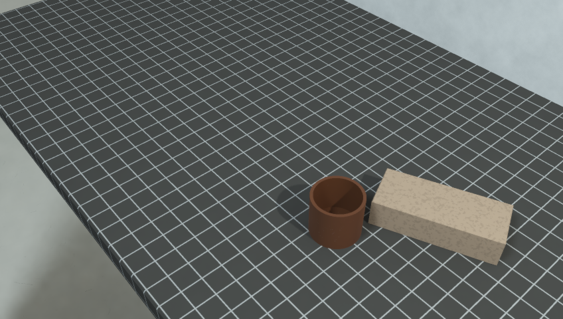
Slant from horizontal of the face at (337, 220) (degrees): 90°
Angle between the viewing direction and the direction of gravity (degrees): 47°
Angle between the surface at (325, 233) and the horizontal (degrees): 90°
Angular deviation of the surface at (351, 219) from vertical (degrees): 0°
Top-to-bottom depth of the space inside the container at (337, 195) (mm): 42 millimetres
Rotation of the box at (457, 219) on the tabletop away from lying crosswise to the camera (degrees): 25°
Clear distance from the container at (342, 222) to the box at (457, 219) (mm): 8 millimetres
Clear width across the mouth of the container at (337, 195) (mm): 48 millimetres
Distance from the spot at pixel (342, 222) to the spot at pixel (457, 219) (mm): 110 millimetres
